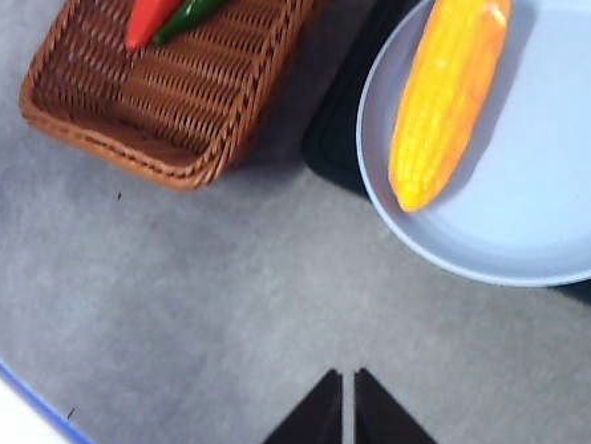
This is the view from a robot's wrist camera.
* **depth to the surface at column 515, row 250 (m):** 0.321
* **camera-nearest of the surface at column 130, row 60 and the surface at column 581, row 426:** surface at column 581, row 426
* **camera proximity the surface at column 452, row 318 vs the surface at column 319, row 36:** surface at column 452, row 318
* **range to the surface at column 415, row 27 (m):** 0.368
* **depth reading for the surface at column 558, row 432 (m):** 0.294
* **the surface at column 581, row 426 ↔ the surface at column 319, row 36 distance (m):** 0.304
